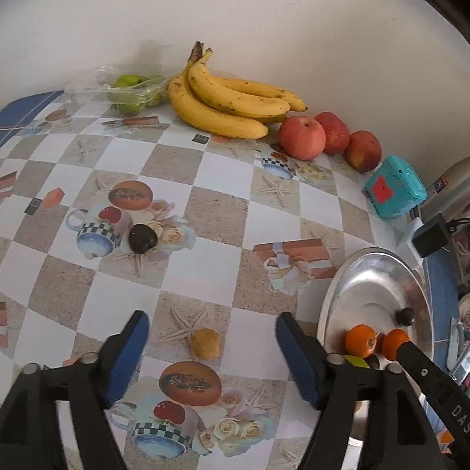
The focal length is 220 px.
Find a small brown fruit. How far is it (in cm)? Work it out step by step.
Pixel: (205, 343)
Edges: (189, 344), (221, 344)
Size in the image = 221 - 189 = 32 px
Physical size ≈ 2.5 cm
Depth = focal length · physical size / size in the image = 220 · 2.5 / 32 = 17.2 cm
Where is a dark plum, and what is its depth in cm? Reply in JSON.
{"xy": [142, 237], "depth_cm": 19.3}
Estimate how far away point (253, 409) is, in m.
0.159
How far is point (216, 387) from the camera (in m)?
0.165
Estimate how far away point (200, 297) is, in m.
0.197
